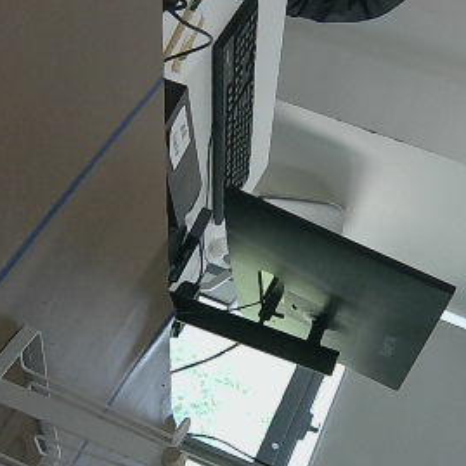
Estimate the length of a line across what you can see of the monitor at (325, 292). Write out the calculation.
True span ≈ 31.0 cm
Edges: (229, 249), (427, 339)
Span in the image = √((427 − 229)² + (339 − 249)²) = 217 px
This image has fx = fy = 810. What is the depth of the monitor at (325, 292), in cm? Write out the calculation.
Depth = focal length × true span ÷ span in the image = 810 × 31.0 ÷ 217 = 115.7 cm
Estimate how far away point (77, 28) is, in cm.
59.2
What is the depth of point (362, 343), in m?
1.26
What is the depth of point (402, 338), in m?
1.18
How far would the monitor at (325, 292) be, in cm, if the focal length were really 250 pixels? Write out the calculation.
Depth = focal length × true span ÷ span in the image = 250 × 31.0 ÷ 217 = 35.7 cm
